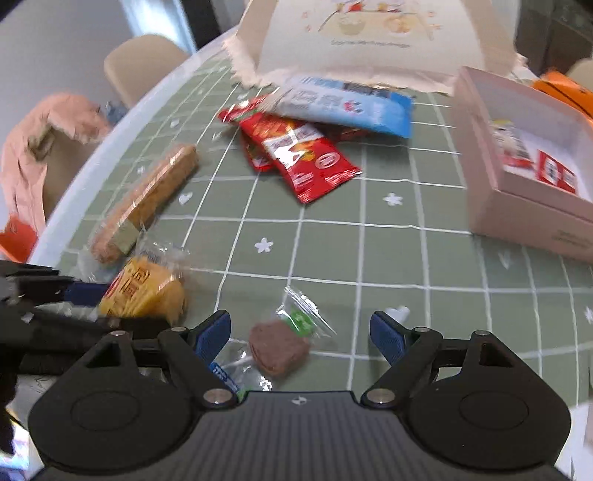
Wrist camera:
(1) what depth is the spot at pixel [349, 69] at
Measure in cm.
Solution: 33.8 cm or so.
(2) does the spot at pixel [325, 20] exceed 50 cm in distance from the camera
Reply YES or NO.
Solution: NO
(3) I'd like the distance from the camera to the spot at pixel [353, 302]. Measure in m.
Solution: It's roughly 0.180 m from the lens.
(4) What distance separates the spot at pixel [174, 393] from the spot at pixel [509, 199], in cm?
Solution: The distance is about 21.1 cm.
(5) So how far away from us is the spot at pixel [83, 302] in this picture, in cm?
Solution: 15.6 cm, roughly.
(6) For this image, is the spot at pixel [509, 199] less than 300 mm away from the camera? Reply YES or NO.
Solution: YES
